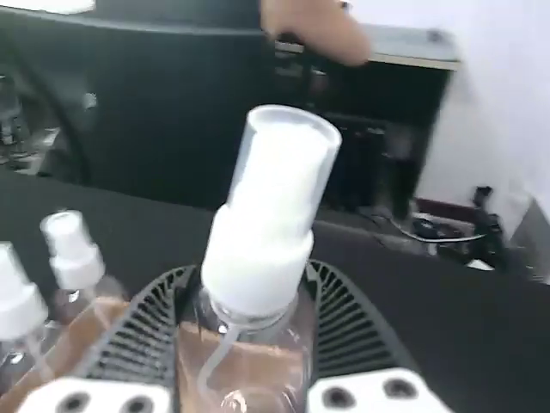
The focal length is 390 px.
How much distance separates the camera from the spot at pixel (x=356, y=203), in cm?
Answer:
170.2 centimeters
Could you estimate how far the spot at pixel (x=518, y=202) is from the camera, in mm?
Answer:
1315 millimeters
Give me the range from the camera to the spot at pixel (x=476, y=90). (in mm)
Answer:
1428 millimeters
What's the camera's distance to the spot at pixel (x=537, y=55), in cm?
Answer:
123.9 centimeters
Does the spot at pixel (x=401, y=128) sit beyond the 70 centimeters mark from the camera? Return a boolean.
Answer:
true
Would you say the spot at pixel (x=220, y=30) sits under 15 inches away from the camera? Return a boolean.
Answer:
false
